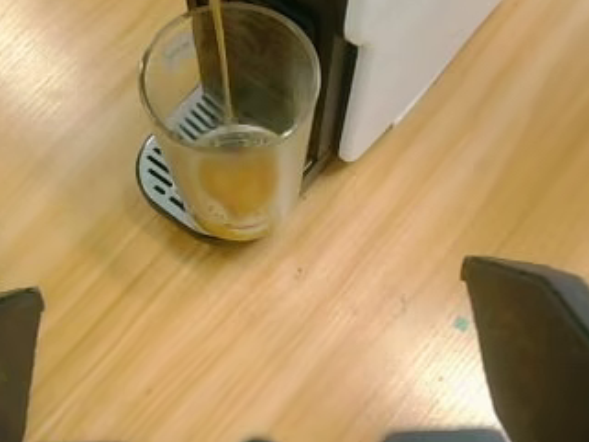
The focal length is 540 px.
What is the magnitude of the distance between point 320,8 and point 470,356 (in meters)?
0.185

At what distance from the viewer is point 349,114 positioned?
0.969 ft

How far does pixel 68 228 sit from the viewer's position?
31.6 centimetres

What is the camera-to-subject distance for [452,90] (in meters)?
0.372

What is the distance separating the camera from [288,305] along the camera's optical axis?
301 millimetres

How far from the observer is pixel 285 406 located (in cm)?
27.5

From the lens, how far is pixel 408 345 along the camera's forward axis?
293 millimetres

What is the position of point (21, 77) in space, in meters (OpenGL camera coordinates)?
(-0.177, 0.092, -0.363)

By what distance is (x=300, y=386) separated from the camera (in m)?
0.280

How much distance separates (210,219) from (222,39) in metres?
0.080

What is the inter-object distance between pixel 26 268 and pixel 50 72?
0.137m

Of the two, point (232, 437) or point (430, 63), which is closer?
point (232, 437)

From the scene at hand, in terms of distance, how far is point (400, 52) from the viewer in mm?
287

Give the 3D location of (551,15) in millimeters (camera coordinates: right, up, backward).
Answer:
(167, 131, -403)

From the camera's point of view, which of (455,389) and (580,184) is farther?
(580,184)

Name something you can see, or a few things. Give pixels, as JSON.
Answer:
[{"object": "glass", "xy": [230, 121]}]

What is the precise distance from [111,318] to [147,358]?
32 mm

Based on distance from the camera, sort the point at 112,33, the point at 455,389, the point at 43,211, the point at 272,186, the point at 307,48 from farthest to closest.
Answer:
the point at 112,33 > the point at 43,211 > the point at 455,389 > the point at 272,186 > the point at 307,48
